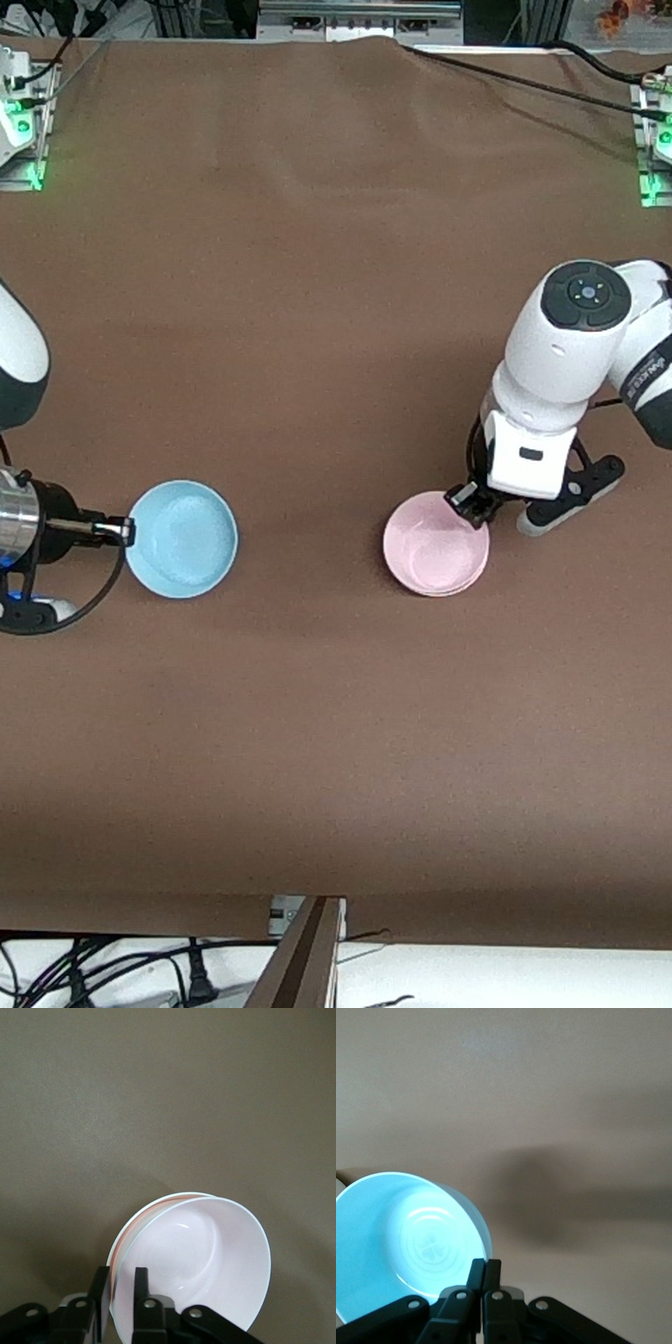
Question: What two moves in the plane normal to the approach direction would put the TCP in line with the white bowl seen at <123, 1245>? Report lengths in mm. No need to be exact. Spell it out.
Answer: Right by zero millimetres and up by nineteen millimetres

